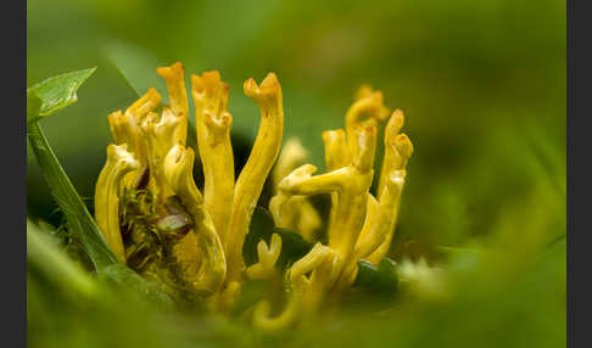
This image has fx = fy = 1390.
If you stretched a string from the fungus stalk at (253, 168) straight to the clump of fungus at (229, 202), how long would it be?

7 millimeters

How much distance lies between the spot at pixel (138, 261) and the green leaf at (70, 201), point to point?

14 millimeters

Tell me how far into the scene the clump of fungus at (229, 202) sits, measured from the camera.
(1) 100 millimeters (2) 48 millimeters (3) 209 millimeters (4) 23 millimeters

(3) 209 millimeters

